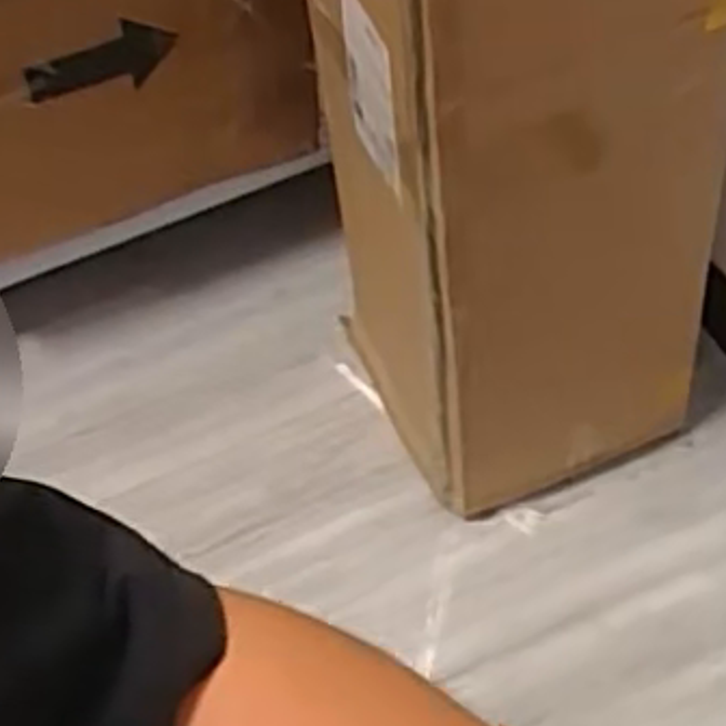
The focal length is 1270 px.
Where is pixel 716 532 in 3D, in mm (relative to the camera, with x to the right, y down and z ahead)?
(265, 125, 975)

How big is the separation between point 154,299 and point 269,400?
158 mm

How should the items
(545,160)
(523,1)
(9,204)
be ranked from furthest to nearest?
1. (9,204)
2. (545,160)
3. (523,1)

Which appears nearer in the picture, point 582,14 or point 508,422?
point 582,14

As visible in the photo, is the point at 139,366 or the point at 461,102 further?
the point at 139,366

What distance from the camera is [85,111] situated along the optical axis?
2.831 feet

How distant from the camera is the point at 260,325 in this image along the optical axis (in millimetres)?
1106

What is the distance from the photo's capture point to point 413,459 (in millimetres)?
1004

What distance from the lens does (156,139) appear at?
3.002 ft

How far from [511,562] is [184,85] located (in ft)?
1.398

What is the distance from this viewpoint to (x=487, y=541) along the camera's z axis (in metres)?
0.980

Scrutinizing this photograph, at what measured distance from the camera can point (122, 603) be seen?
338 millimetres

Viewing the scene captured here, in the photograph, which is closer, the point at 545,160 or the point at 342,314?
the point at 545,160

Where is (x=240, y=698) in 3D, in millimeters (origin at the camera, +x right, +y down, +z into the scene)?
(-31, 86, 340)

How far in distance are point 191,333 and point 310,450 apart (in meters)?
0.162

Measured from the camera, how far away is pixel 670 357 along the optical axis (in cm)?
91.4

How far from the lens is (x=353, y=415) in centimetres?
103.3

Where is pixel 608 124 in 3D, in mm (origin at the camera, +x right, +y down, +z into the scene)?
(136, -132, 696)

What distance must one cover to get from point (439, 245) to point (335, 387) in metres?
0.351

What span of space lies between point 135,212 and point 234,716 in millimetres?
673

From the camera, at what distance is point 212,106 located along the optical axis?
0.912 m

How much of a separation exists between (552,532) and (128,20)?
1.592 feet

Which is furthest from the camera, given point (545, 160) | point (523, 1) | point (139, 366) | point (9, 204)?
point (139, 366)
